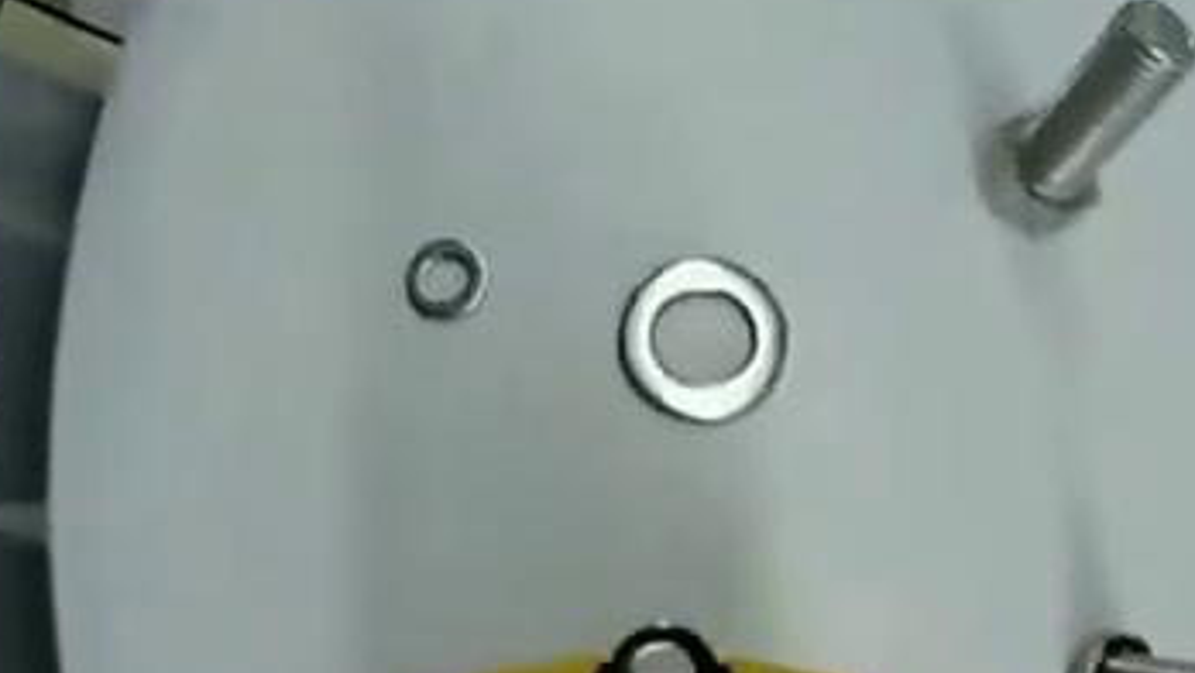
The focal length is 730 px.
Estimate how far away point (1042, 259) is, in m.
0.158
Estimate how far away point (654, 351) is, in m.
0.154
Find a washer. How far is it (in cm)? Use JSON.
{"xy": [712, 403], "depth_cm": 15.0}
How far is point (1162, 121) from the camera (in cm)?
17.1
